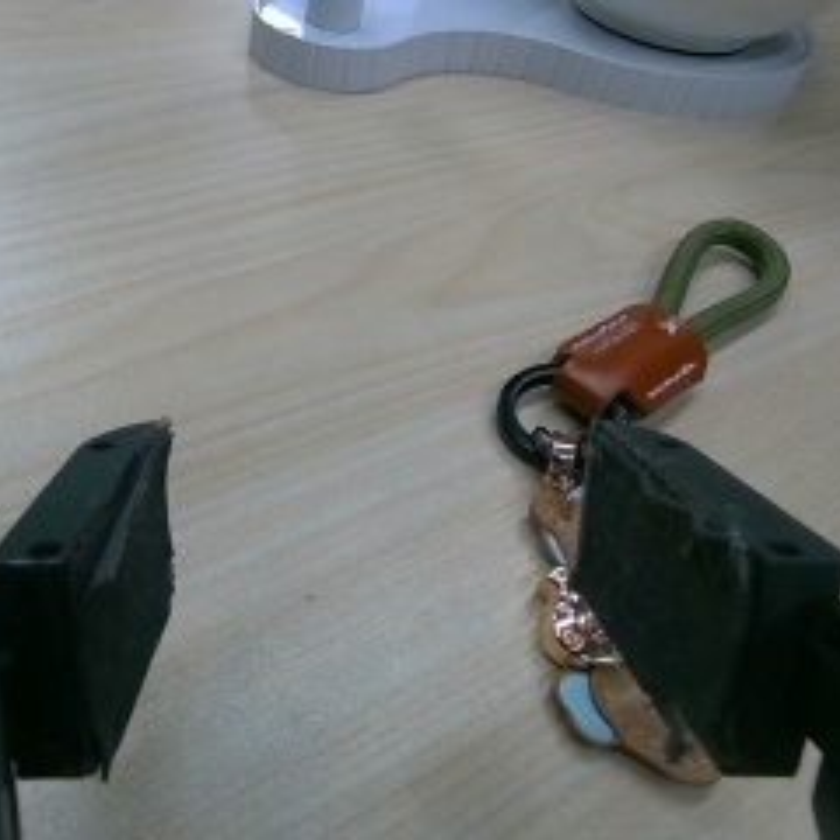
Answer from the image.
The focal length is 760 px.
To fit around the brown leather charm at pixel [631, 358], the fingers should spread 2.3 cm.
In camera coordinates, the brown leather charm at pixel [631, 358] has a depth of 16.9 cm.
